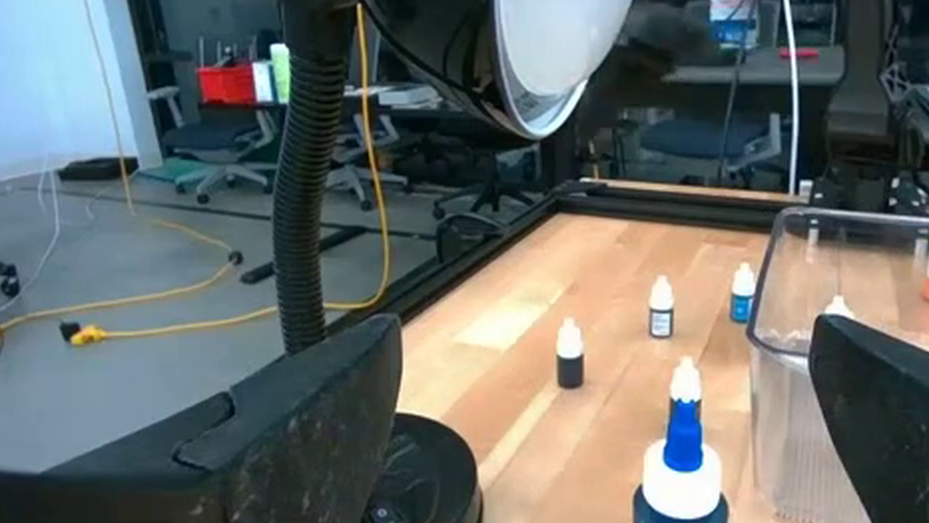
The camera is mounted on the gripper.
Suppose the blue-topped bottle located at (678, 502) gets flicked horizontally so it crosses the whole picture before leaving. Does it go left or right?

Left.

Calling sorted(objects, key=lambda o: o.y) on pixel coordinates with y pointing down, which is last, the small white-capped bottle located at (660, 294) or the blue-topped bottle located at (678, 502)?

The blue-topped bottle.

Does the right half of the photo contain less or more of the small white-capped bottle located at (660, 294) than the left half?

More.

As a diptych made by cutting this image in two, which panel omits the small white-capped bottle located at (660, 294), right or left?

Left.

